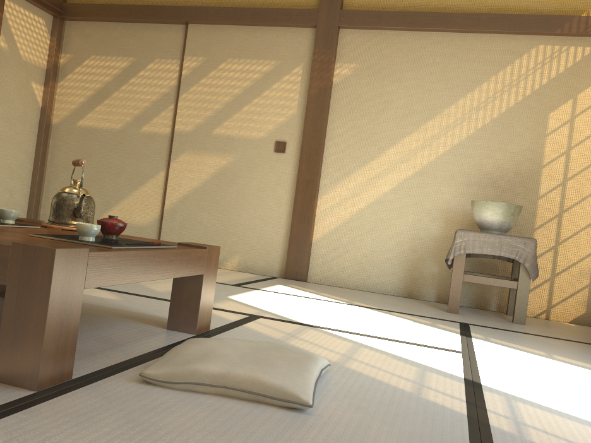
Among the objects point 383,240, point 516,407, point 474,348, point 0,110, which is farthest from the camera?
point 0,110

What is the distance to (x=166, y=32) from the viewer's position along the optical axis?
5.37 meters

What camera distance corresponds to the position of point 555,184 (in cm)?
435

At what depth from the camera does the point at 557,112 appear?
437cm

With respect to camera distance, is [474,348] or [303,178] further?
[303,178]

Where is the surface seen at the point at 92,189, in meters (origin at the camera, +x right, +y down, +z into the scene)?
(-1.99, -0.32, 5.52)

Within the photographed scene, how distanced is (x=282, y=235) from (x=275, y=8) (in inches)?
79.3

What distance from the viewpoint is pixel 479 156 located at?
14.8 ft

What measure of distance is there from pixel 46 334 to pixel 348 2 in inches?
167

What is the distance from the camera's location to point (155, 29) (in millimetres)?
5401

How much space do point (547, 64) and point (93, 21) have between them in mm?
4238

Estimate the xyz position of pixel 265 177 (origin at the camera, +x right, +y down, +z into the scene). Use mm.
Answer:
(-268, -398, 5012)

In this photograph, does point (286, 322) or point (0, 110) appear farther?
point (0, 110)

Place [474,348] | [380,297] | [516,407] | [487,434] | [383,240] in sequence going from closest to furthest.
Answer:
[487,434], [516,407], [474,348], [380,297], [383,240]

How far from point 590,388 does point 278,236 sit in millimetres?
3143

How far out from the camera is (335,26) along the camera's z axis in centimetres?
481

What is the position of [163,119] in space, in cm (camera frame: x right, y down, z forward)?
(-125, -97, 534)

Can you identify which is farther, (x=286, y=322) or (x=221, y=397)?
(x=286, y=322)

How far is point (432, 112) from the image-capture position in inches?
182

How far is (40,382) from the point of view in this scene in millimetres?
1372

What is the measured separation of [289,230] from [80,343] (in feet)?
10.4

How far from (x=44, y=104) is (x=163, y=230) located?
70.7 inches

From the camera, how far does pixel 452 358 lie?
2.38 meters
